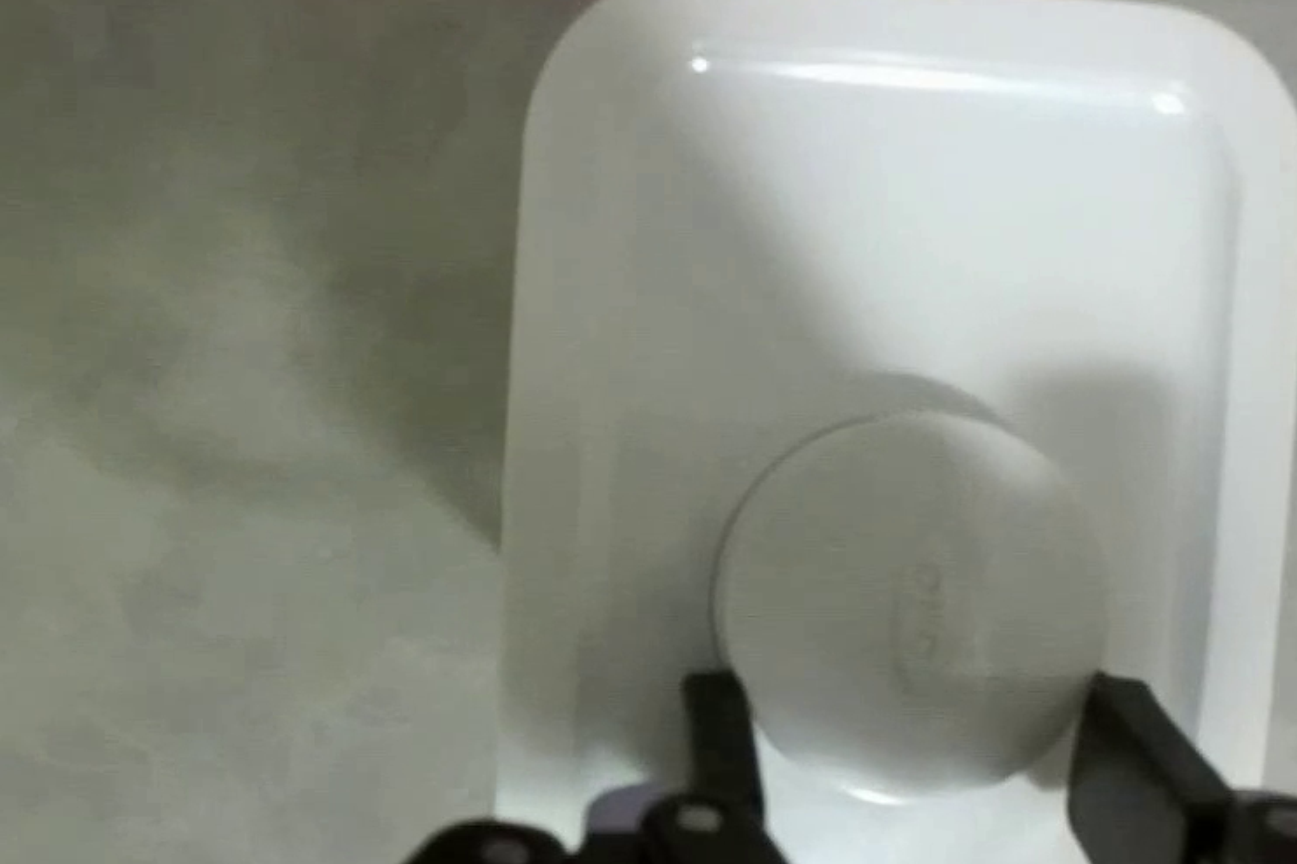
**Question:** Before I do anything, I need to know how wide the raised round button is. Answer in millimeters.
**Answer:** around 51 mm

